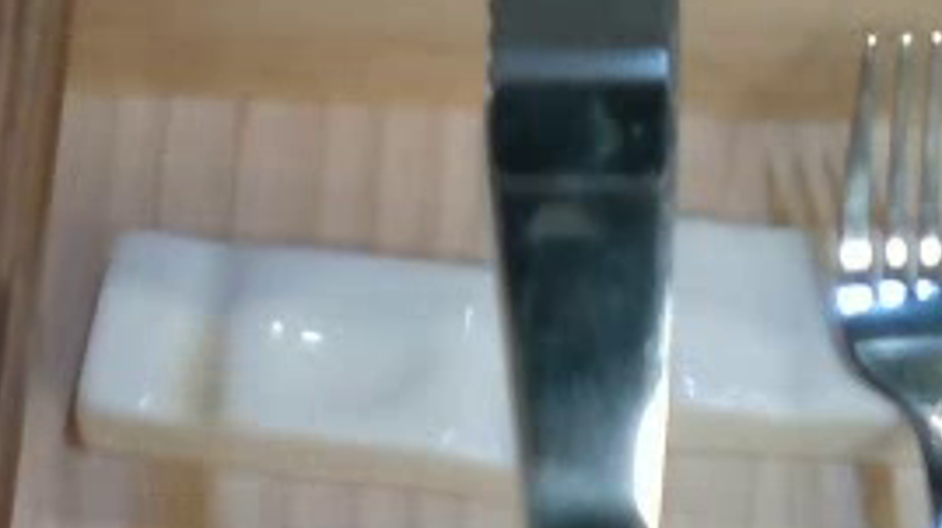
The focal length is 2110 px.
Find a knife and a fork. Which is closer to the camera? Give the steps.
Knife: at (579, 131), depth ≈ 14.8 cm
Fork: at (908, 277), depth ≈ 39.6 cm
Depths: 14.8 < 39.6
Closer: knife
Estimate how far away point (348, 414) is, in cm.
40.5
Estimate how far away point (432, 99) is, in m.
0.44
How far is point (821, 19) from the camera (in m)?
0.41
